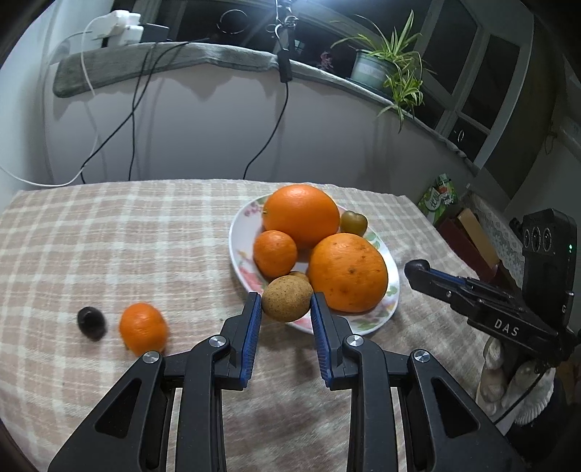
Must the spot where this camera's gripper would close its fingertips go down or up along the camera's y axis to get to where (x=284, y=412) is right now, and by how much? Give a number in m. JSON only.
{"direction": "down", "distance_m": 0.084}

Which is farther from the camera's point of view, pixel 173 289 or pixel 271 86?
pixel 271 86

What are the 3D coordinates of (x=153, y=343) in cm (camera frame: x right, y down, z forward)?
(-8.3, 6.5, 11.2)

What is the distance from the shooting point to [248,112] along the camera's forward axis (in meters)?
0.375

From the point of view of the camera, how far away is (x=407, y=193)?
2.416 ft

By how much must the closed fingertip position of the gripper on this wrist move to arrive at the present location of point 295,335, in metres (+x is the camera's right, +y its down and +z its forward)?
(0.008, 0.043, 0.041)

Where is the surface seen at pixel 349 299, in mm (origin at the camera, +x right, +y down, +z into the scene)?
(49, 45, 163)

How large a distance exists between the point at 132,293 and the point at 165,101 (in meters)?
0.338

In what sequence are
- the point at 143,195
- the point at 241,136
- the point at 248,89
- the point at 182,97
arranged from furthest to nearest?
1. the point at 241,136
2. the point at 248,89
3. the point at 182,97
4. the point at 143,195

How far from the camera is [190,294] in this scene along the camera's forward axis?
0.170m

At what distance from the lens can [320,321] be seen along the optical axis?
0.305 feet

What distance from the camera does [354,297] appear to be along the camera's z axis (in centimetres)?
16.2

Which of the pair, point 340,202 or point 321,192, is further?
point 340,202

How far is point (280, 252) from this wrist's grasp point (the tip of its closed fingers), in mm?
51

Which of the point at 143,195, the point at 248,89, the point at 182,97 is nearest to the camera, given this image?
the point at 143,195

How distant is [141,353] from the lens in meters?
0.107

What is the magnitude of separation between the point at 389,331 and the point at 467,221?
29.24 inches

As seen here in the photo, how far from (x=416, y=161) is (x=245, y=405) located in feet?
2.574

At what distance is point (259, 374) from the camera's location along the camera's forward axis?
5.48 inches

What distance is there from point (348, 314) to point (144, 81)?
17.85 inches

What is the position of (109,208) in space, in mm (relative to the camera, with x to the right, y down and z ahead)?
(-203, -37, 196)

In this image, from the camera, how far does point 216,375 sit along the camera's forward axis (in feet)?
0.208

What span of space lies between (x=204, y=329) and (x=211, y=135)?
1.201ft

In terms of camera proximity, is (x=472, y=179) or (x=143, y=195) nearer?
(x=143, y=195)

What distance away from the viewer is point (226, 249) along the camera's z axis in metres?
0.216

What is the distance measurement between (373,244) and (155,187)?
282 mm

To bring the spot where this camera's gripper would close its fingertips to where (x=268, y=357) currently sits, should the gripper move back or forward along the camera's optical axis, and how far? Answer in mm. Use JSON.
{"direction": "forward", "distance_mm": 21}
